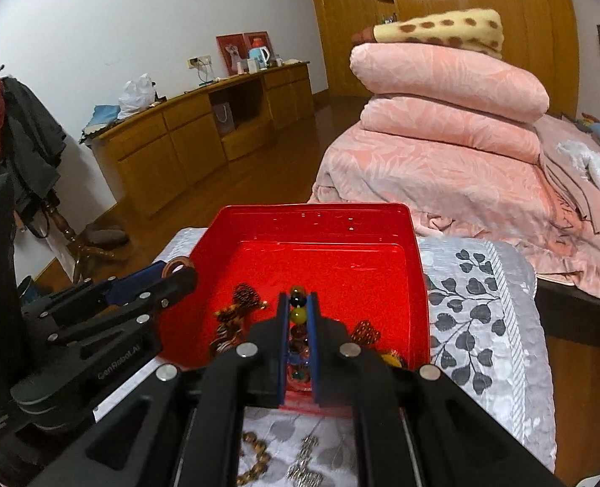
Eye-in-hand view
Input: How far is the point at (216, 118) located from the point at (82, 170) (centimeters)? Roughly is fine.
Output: ~103 cm
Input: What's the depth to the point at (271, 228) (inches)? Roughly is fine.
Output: ~14 in
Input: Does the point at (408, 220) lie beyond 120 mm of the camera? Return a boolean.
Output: True
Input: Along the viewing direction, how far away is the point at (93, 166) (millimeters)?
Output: ~1294 mm
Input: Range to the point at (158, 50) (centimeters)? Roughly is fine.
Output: ~135 cm
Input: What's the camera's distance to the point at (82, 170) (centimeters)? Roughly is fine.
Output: ~123 cm
